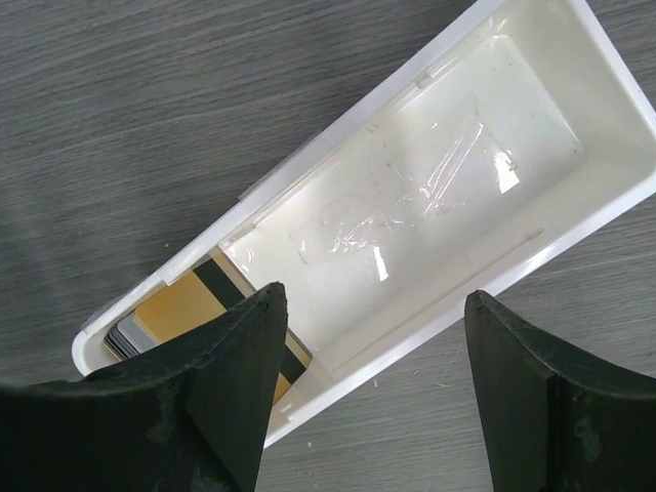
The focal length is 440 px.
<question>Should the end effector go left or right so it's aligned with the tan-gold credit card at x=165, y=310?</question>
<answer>left</answer>
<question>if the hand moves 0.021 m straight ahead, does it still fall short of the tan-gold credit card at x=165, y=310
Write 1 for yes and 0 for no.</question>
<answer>1</answer>
